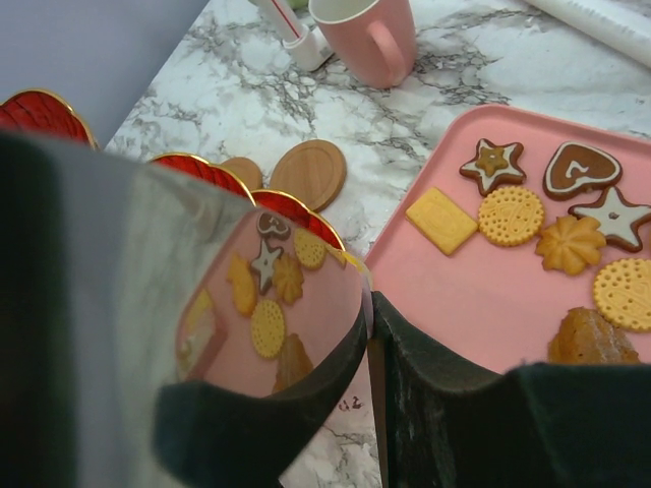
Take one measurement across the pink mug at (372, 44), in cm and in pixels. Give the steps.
Physical size ≈ 8.2 cm
Endpoints: (330, 44), (415, 44)
Size in the image = 415 - 330 = 85 px
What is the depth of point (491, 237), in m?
0.30
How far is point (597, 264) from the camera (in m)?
0.27
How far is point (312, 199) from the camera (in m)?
0.41
